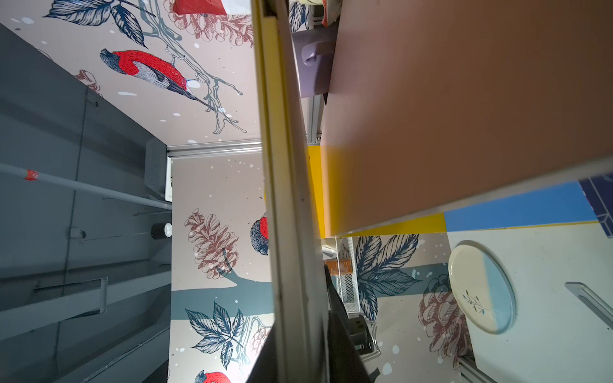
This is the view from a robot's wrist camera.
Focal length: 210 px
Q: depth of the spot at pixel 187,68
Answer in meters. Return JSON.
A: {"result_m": 0.484}
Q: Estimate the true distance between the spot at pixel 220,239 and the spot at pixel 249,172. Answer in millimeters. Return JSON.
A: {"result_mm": 241}
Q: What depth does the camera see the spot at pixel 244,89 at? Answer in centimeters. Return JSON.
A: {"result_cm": 56.3}
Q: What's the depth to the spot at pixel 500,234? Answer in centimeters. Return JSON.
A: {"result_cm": 50.9}
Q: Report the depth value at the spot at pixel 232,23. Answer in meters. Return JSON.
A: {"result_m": 0.402}
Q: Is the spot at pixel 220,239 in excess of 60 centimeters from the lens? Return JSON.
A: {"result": true}
